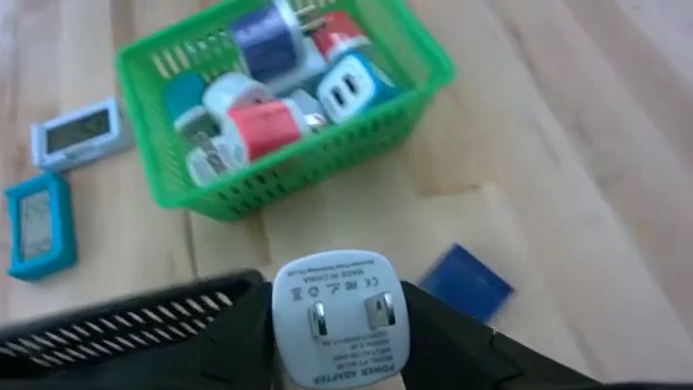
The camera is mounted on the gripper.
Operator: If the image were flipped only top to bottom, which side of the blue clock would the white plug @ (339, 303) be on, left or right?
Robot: Right.
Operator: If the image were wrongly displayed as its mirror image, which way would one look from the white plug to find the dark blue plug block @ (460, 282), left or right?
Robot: Left.
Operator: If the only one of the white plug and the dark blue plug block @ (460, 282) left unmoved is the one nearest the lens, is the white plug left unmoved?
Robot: Yes.
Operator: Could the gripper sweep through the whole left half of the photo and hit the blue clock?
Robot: Yes.
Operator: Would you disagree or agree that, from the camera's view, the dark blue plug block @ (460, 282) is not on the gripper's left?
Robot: Agree.
